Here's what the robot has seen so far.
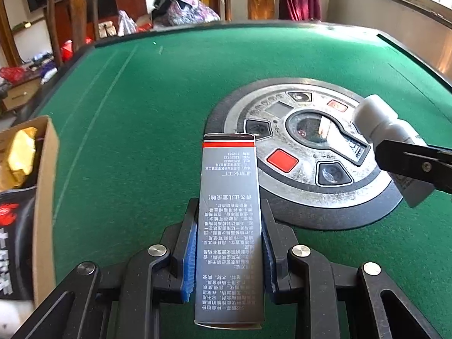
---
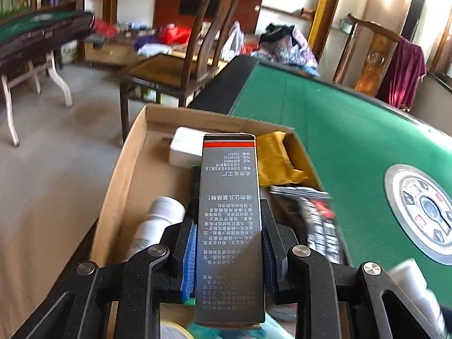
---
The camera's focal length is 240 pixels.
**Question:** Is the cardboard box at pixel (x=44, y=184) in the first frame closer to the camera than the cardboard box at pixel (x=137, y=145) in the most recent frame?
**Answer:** yes

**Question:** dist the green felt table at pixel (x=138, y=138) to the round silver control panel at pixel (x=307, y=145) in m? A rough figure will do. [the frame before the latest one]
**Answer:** 0.17 metres

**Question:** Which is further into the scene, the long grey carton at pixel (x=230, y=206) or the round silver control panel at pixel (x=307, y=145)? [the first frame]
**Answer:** the round silver control panel

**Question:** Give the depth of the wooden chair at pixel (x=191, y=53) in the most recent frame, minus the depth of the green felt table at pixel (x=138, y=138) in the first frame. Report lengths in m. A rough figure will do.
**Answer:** 0.65 metres

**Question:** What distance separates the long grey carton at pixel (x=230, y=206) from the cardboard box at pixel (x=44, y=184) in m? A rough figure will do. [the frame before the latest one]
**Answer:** 0.18 metres

